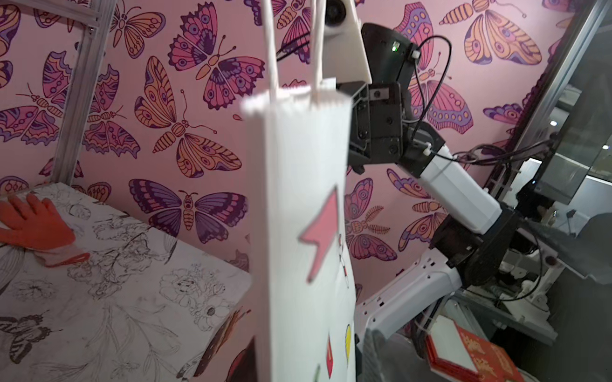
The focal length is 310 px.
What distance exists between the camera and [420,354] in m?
0.778

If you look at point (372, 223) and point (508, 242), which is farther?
point (372, 223)

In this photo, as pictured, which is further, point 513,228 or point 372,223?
point 372,223

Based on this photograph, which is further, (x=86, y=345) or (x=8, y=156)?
(x=8, y=156)

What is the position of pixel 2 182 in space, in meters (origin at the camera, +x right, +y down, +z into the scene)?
(-0.656, -0.020, 0.714)

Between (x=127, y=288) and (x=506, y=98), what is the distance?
85.1 centimetres

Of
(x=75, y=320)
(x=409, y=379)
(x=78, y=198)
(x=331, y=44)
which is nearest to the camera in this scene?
(x=331, y=44)

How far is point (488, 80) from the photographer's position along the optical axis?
2.131ft

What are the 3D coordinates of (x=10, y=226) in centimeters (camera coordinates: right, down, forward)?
(-55.9, 6.1, 62.9)

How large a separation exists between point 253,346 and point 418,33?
28.22 inches

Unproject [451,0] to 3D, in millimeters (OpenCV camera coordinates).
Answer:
(308, -378, 623)

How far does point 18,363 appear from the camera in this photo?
444mm

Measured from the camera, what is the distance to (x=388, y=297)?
0.526 m

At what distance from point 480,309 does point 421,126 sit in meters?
0.984

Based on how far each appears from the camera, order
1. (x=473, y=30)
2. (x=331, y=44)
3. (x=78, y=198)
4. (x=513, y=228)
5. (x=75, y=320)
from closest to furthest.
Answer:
(x=331, y=44) < (x=513, y=228) < (x=75, y=320) < (x=473, y=30) < (x=78, y=198)

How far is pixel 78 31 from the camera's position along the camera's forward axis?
2.352 ft

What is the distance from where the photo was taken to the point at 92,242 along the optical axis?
682 mm

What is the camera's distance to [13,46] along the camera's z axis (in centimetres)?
61.5

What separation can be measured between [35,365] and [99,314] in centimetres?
10.4

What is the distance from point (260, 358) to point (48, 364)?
0.552 m

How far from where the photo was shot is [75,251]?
0.644 meters

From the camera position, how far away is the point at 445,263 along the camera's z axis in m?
0.507

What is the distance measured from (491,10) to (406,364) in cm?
75.0
